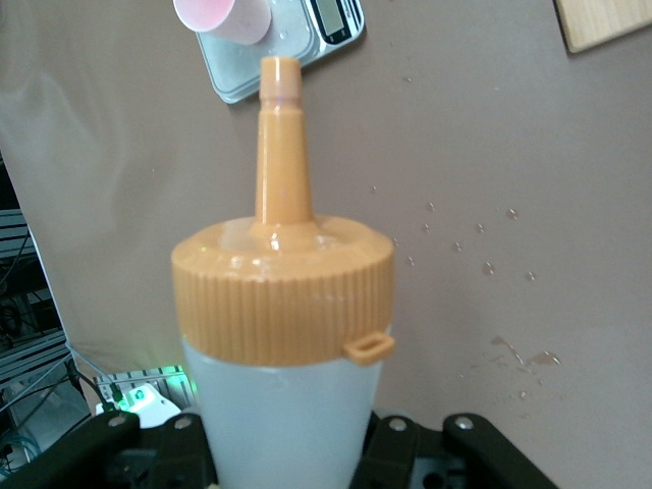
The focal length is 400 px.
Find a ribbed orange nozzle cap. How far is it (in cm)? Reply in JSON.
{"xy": [286, 285], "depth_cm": 7.4}
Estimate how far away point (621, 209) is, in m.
0.381
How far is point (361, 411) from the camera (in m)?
0.094
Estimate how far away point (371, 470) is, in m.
0.089
